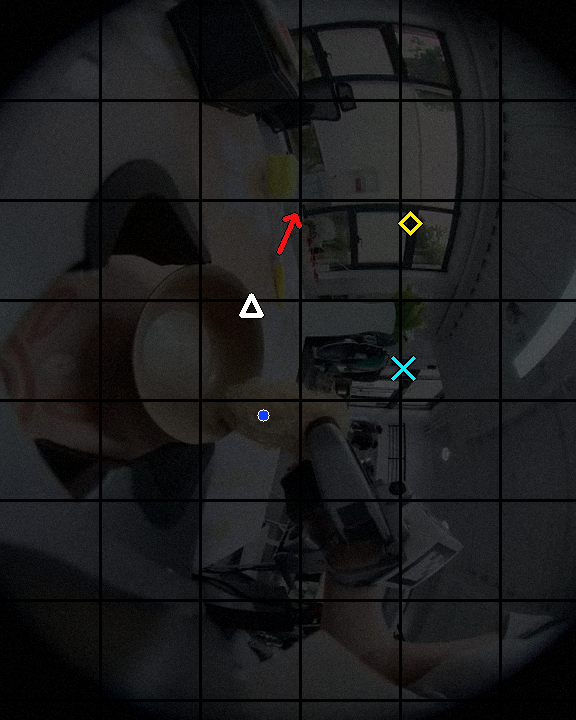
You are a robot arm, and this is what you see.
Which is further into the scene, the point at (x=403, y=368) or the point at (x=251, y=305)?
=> point at (x=403, y=368)
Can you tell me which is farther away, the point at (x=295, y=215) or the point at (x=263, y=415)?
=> point at (x=295, y=215)
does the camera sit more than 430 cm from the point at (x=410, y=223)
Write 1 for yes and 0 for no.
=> 0
